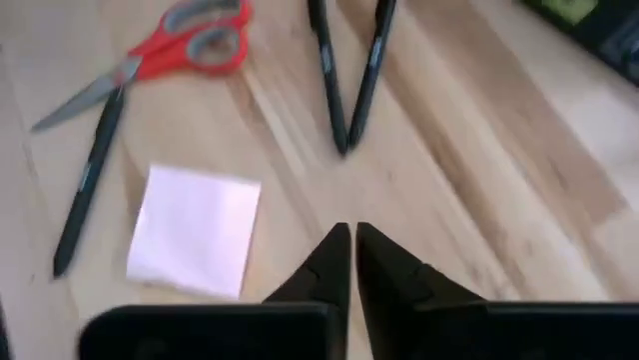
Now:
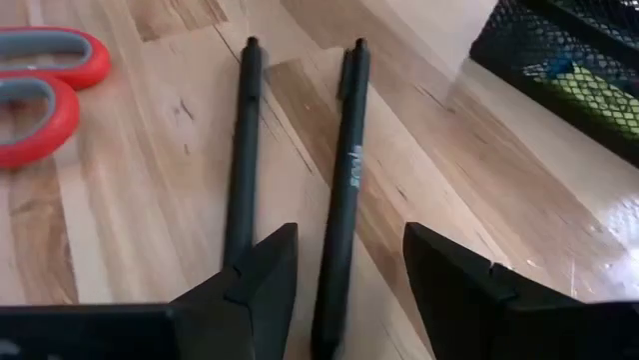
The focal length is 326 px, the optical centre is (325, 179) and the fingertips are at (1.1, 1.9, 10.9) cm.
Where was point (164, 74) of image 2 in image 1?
[278, 11]
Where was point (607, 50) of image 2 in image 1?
out of view
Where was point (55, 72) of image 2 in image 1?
[227, 20]
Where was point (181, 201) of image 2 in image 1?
[302, 81]
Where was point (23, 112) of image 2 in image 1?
[217, 45]
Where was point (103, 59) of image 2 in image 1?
[247, 7]
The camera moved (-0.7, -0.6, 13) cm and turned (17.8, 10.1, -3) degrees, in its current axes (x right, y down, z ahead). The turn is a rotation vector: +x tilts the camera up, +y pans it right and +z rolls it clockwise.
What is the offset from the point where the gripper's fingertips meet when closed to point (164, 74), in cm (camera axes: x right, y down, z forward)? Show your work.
Match in image 1: (278, 11)
Lens distortion: small
Without the rotation = (278, 11) rotated by (-17.8, -10.1, 3) degrees = (231, 118)
Disparity in x = 231 - 164 = 67 px
Pixels from centre = 231 - 325 = -94 px
Depth = (focal length * move right - pixels from centre * move ahead) / disparity = (326 * (-0.7) - (-94) * 13) / 67 = (-228.2 - (-1222)) / 67 = 993.8 / 67 = 14.8 cm
Right of the camera = (x - centre x) * depth / focal length = (164 - 325) * 14.8 / 326 = -7.3 cm
Down from the camera = (y - centre y) * depth / focal length = (74 - 179) * 14.8 / 326 = -4.8 cm
From the fingertips = (right, down, depth) - fingertips = (-7.3, -4.8, 14.8) - (1.1, 1.9, 10.9) = (-8.4, -6.7, 3.9) cm
If I closed now, would that point be between the fingertips? no
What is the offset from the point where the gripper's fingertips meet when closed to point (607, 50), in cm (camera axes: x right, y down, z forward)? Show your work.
Match in image 1: out of view, so can't triangulate
Estimated depth ≈ 12.9 cm
Right of the camera ≈ 11.3 cm
Down from the camera ≈ -5.2 cm
From the fingertips = (right, down, depth) - fingertips = (11.3, -5.2, 12.9) - (1.1, 1.9, 10.9) = (10.2, -7.1, 2.0) cm
If I closed now, would that point be between the fingertips? no
